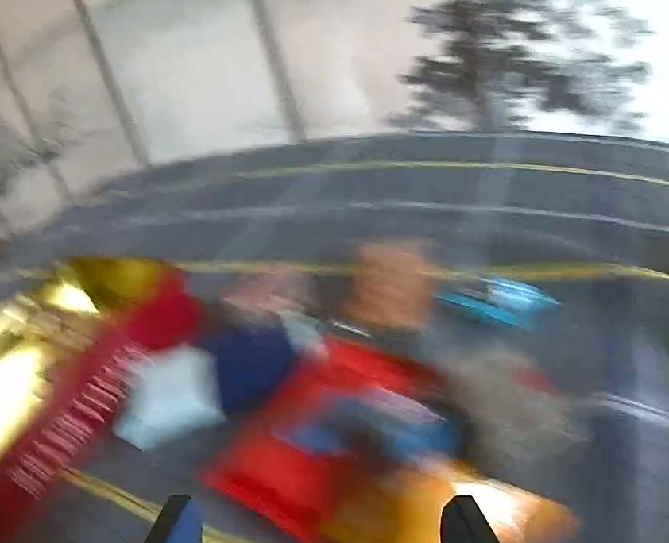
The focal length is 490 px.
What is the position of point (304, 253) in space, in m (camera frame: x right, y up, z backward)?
(-0.024, 0.015, -0.406)

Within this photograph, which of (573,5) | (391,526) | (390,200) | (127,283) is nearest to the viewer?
(391,526)

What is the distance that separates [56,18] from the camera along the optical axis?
3.874ft

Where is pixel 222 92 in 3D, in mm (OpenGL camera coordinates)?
(-289, 489, -1227)

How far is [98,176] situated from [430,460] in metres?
1.620

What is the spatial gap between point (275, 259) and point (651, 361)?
0.294 meters

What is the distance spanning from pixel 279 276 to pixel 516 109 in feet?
2.819

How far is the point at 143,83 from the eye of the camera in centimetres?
125.5

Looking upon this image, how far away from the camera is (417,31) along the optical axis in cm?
96.1

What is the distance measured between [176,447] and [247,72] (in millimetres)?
1126

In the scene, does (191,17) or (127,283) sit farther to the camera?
(191,17)

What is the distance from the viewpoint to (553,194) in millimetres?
414

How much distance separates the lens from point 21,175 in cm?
163.7

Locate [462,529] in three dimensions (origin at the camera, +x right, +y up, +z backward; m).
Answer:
(0.027, -0.051, -0.088)

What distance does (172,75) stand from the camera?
48.24 inches

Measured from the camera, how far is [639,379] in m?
0.216

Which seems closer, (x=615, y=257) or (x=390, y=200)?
(x=615, y=257)

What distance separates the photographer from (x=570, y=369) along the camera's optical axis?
235 millimetres

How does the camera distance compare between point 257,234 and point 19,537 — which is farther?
point 257,234

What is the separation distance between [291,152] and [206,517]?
1.809 ft

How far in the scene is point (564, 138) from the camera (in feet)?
1.763

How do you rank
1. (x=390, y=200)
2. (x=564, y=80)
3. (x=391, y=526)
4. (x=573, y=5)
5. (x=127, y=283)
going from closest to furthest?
(x=391, y=526), (x=127, y=283), (x=390, y=200), (x=573, y=5), (x=564, y=80)

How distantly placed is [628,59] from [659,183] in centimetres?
62.7
